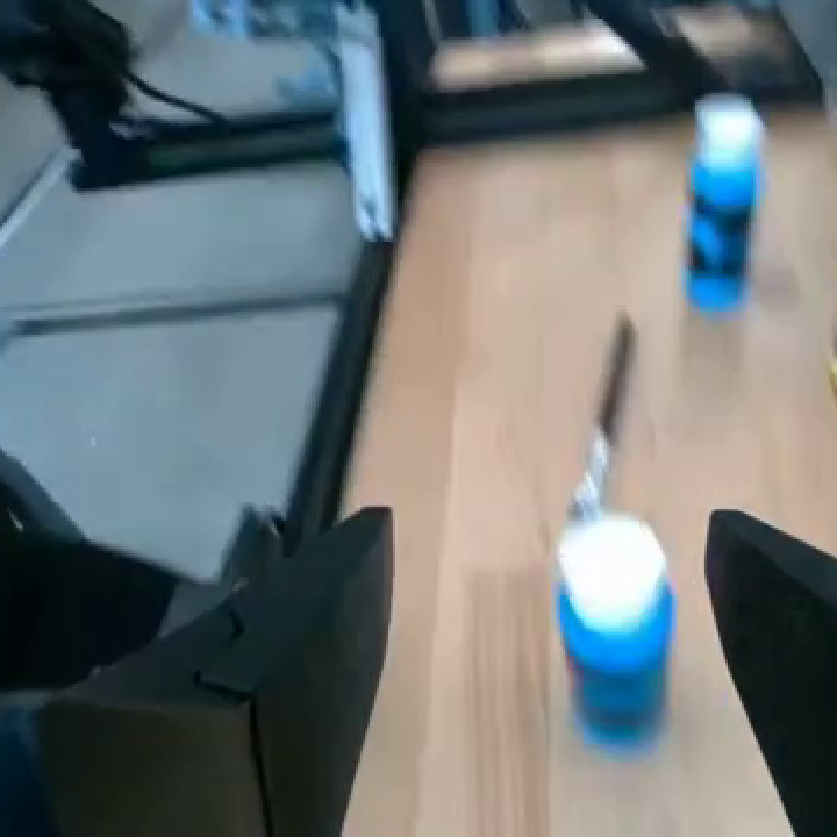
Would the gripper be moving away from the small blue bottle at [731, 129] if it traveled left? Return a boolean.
True

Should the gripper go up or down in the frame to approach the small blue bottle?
up

